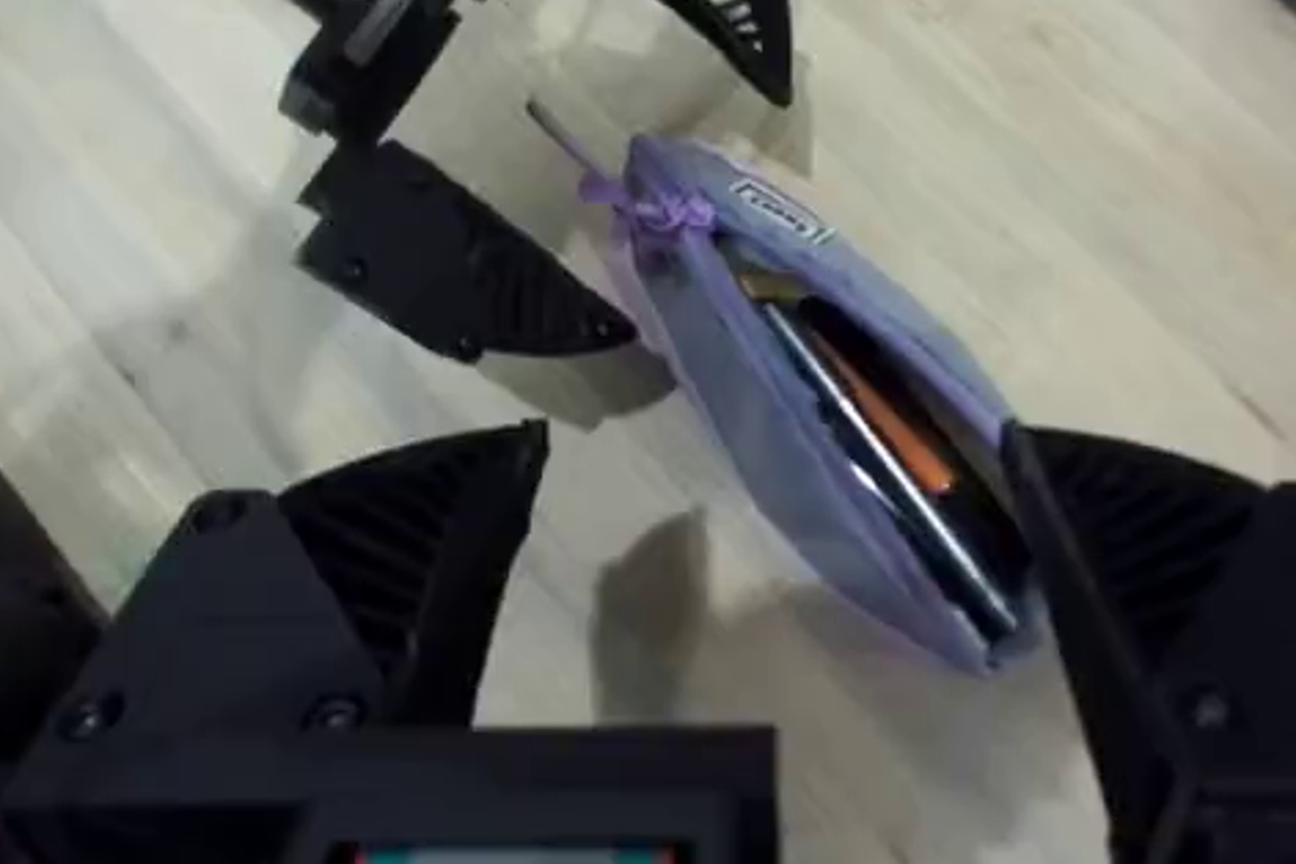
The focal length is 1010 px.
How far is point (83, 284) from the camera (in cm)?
42.4
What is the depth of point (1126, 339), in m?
0.399
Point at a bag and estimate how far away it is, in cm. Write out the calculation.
Position in the image: (716, 235)
Endpoints: (637, 138), (1032, 646)
Size in the image = √((1032 - 637)² + (646 - 138)²) = 643 px
Physical size ≈ 22.0 cm
Distance from the camera = focal length × physical size / size in the image = 1010 × 22.0 / 643 = 34.6 cm
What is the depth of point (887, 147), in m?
0.420
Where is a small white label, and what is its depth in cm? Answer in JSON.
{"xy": [755, 191], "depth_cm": 33.8}
